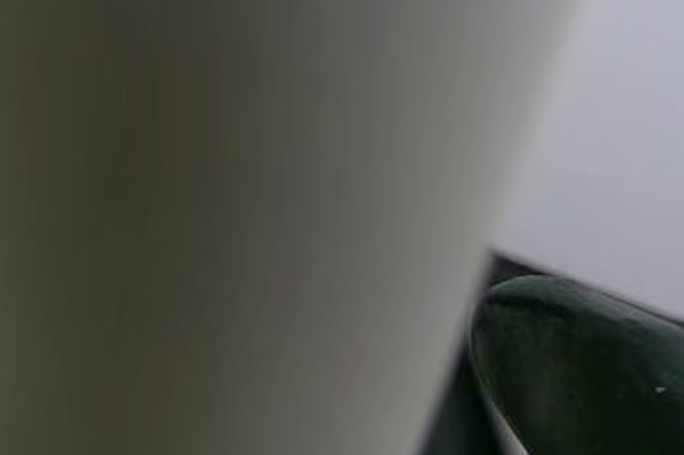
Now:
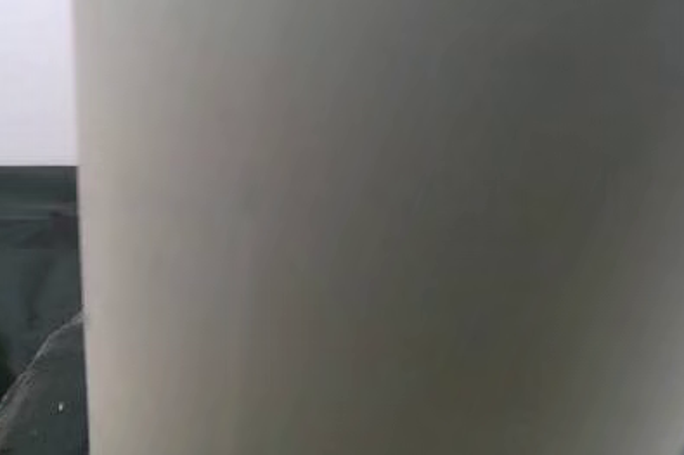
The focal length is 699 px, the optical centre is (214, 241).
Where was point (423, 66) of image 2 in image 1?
out of view
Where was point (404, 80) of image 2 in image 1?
out of view
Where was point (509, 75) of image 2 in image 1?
out of view
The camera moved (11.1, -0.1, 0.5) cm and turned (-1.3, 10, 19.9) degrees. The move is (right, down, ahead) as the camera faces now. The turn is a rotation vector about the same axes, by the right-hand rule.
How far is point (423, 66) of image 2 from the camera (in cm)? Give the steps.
In image 1: out of view, so can't triangulate
Depth ~ 4.7 cm
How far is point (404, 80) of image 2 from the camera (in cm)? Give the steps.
In image 1: out of view, so can't triangulate
Depth ~ 4.8 cm
